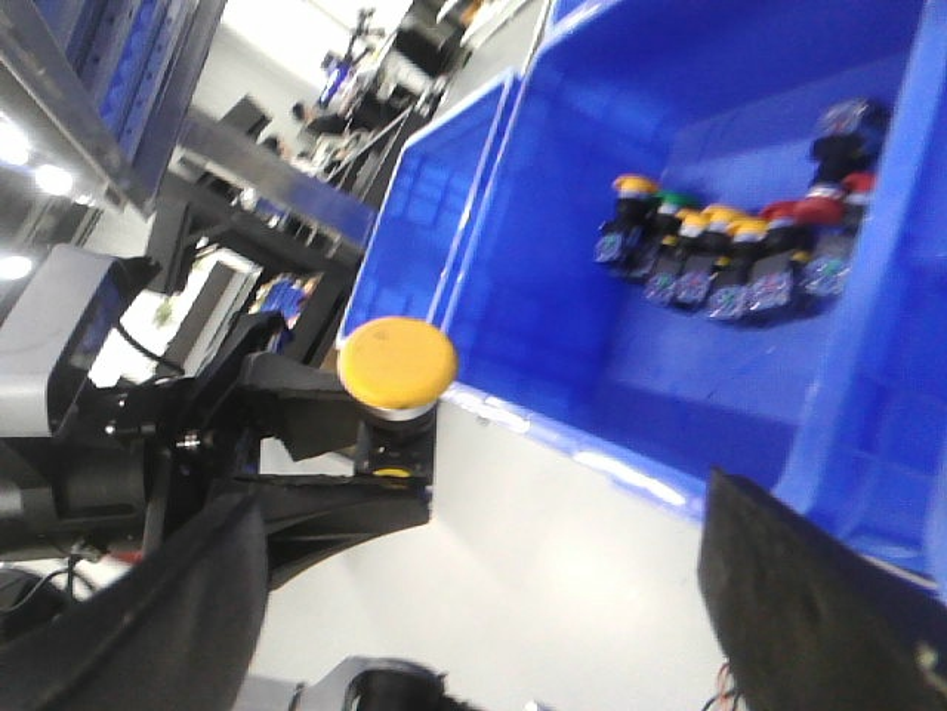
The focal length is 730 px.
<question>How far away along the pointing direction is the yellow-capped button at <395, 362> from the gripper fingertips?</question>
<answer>12.0 centimeters.</answer>
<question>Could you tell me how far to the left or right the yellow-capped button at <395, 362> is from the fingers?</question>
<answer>Left: 2.8 centimeters.</answer>
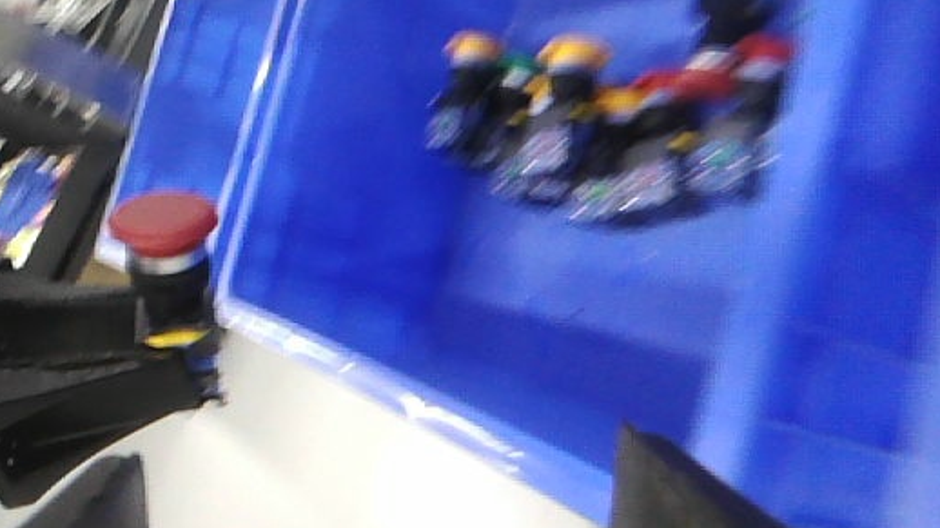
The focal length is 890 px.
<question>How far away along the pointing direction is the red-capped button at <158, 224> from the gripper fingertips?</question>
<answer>19.3 centimeters.</answer>
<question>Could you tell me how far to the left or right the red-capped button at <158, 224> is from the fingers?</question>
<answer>Left: 7.4 centimeters.</answer>
